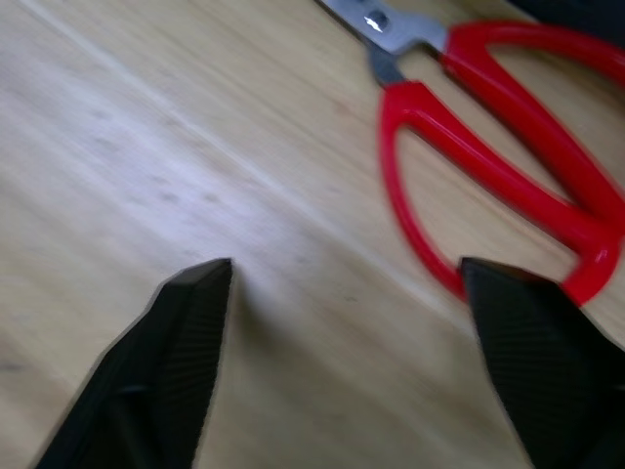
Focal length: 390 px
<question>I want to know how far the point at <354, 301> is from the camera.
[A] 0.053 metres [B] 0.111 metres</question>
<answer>B</answer>
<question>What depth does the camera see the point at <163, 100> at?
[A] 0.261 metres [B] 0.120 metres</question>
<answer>B</answer>
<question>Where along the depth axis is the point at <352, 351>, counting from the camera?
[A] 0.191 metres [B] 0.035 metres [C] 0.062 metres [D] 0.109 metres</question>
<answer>D</answer>
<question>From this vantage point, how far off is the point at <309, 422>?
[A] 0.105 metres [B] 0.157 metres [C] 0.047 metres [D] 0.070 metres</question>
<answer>A</answer>
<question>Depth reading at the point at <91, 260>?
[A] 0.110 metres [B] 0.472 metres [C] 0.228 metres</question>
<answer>A</answer>
